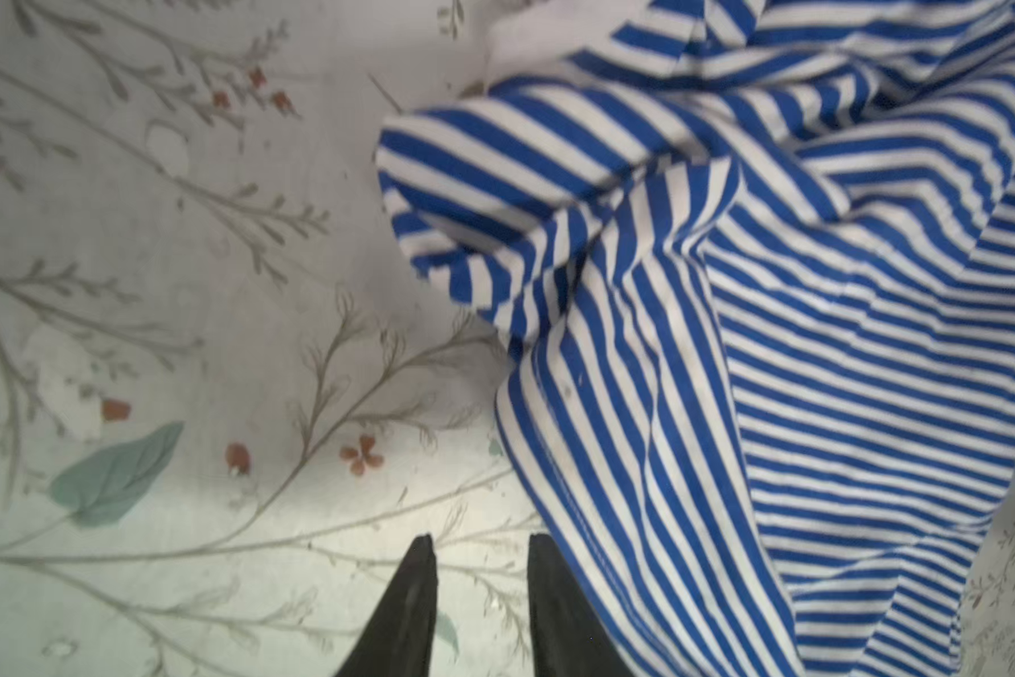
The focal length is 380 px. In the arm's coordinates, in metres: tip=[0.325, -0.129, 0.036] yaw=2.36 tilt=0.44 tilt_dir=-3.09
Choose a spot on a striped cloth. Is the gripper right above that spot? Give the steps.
Striped cloth: at (744, 215)
Spot straight below the gripper: (453, 489)
Error right in the image ≈ 0.082 m
Error up in the image ≈ 0.081 m
Image right, in the arm's axes = (cos(yaw), sin(yaw)) = (cos(2.36), sin(2.36)) = (-0.710, 0.704)
Image up, in the arm's axes = (-sin(yaw), cos(yaw)) = (-0.704, -0.710)
Move = error right × image right + error up × image up = 0.082 × (-0.710, 0.704) + 0.081 × (-0.704, -0.710) = (-0.115, 0.000) m
Goal = tip + move = (0.325, -0.129) + (-0.115, 0.000) = (0.210, -0.129) m
Length of the move = √((-0.115)² + 0.000²) = 0.115 m
Lined up (within 0.02 m)? 0.115 ≥ 0.02, so no
